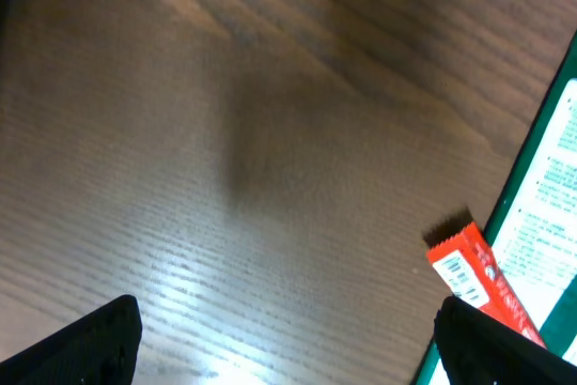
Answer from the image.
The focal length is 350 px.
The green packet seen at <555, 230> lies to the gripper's right.
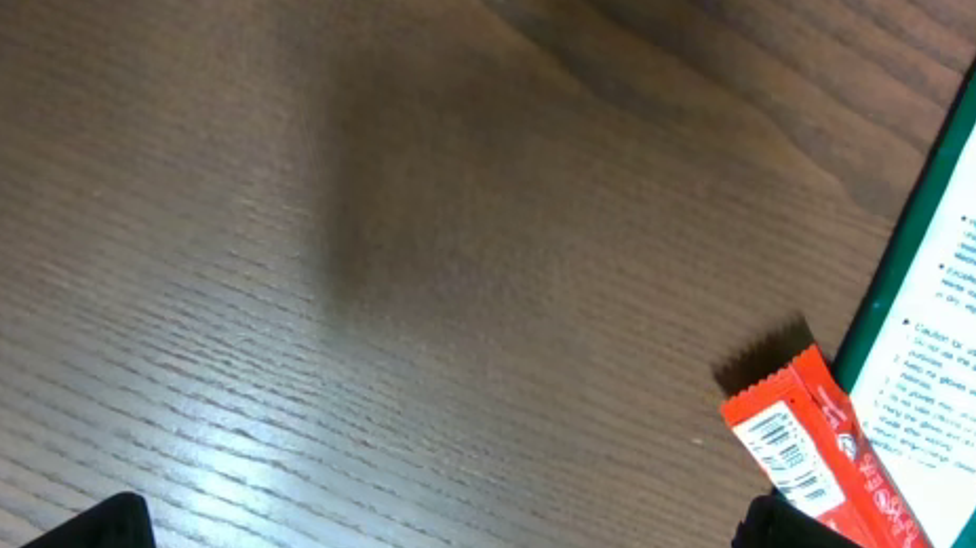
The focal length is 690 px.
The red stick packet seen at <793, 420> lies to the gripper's right.
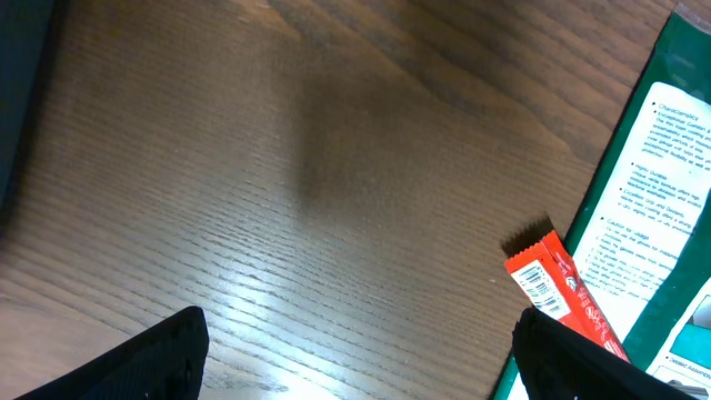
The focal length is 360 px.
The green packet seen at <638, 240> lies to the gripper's right.
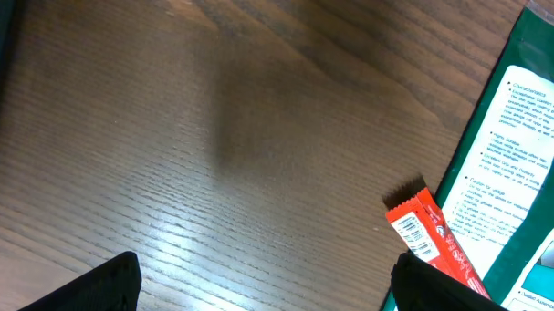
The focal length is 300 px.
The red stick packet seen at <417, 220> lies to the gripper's right.
